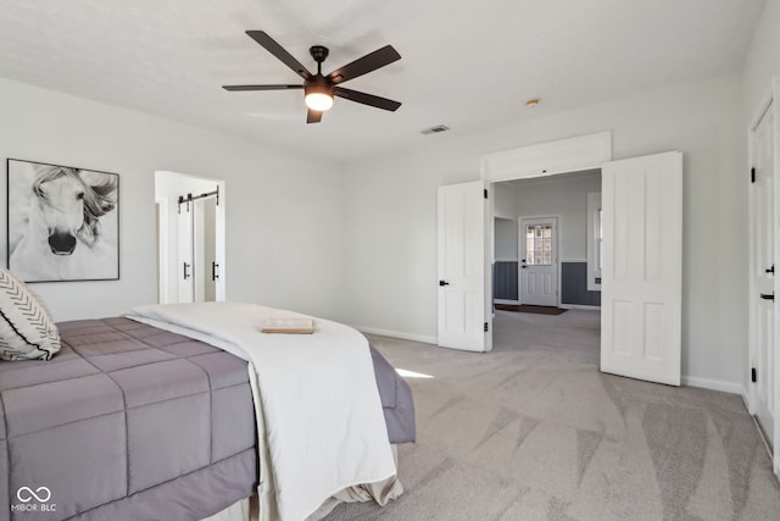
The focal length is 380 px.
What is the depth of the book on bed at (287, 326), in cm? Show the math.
Edges: (260, 326), (315, 326)
True size: about 25.6 cm
Size in pixels = 315 - 260 = 55 px
Depth = focal length * true size / size in pixels = 380 * 25.6 / 55 = 176.9 cm
